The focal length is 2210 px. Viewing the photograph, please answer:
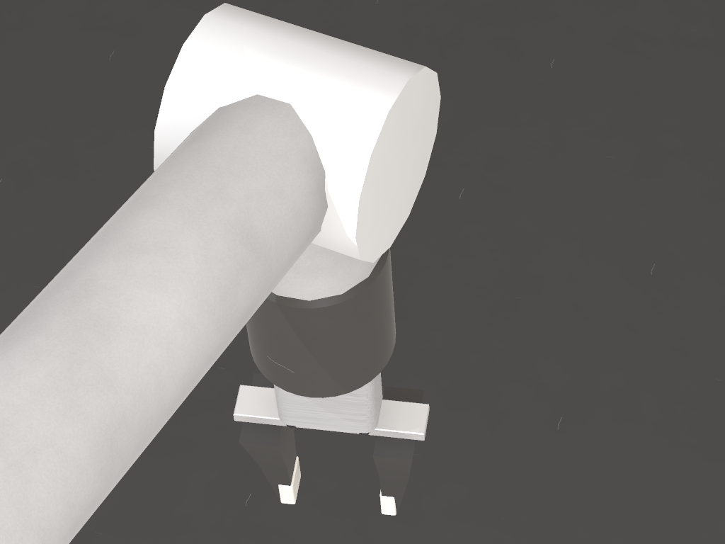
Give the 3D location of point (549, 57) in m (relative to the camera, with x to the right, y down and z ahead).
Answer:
(0.241, -0.276, 2.849)

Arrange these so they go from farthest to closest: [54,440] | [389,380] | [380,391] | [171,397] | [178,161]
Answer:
1. [389,380]
2. [380,391]
3. [178,161]
4. [171,397]
5. [54,440]

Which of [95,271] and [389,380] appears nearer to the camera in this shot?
[95,271]

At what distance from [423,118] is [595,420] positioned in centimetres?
165.2

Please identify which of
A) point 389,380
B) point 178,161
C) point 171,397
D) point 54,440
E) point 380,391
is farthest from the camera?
point 389,380

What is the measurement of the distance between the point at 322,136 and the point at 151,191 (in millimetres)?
74

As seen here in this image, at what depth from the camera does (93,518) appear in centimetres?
240.6

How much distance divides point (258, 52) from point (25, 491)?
0.768 feet

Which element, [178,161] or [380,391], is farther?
[380,391]

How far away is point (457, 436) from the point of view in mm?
2469

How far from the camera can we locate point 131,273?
73.9cm

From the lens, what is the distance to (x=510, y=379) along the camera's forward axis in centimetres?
251.9

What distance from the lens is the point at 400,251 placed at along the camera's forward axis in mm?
2644

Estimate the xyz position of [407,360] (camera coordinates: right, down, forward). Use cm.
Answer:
(5.2, 10.1, 253.9)

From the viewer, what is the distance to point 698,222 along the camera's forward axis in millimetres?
2666

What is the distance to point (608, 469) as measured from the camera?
2.438m

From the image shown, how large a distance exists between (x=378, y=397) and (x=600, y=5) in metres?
1.970

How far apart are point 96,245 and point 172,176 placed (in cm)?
4.6

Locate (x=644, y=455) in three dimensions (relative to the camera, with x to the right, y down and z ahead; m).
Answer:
(0.312, 0.203, 2.449)

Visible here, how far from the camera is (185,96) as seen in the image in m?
0.836

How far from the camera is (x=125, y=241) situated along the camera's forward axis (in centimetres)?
75.3

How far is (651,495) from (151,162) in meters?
0.763

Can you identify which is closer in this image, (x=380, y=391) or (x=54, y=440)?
(x=54, y=440)
